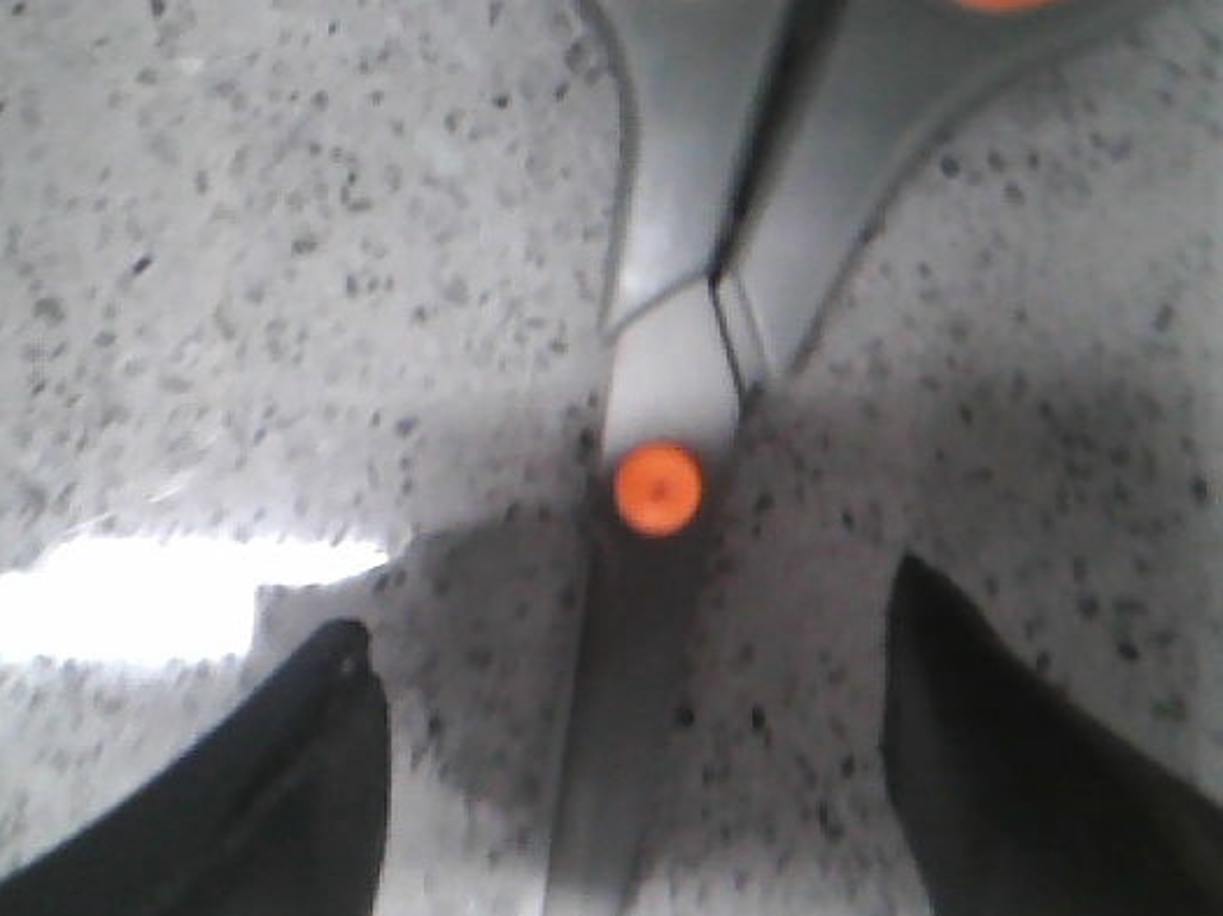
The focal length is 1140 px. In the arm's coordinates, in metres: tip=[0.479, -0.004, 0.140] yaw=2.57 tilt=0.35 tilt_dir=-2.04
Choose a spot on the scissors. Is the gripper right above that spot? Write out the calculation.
Scissors: at (790, 71)
Spot straight below the gripper: (653, 653)
Gap right in the image ≈ 0.017 m
Gap up in the image ≈ 0.067 m
Image right, in the arm's axes = (cos(yaw), sin(yaw)) = (cos(2.57), sin(2.57)) = (-0.841, 0.541)
Image up, in the arm's axes = (-sin(yaw), cos(yaw)) = (-0.541, -0.841)
Move = gap right · image right + gap up · image up = 0.017 · (-0.841, 0.541) + 0.067 · (-0.541, -0.841) = (-0.051, -0.047) m
Target = tip + move = (0.479, -0.004) + (-0.051, -0.047) = (0.428, -0.051) m
Length of the move = √((-0.051)² + (-0.047)²) = 0.069 m
Lined up (within 0.02 m)? 0.069 ≥ 0.02, so no
